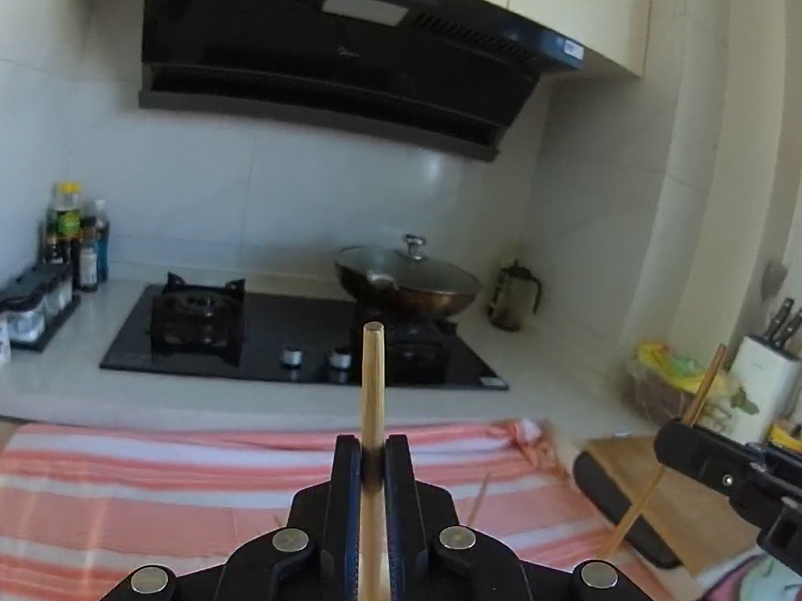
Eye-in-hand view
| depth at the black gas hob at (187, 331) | 81 cm |
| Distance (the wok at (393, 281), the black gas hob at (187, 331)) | 39 cm |
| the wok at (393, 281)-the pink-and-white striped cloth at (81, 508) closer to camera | The pink-and-white striped cloth |
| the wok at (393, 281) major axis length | 29 cm |
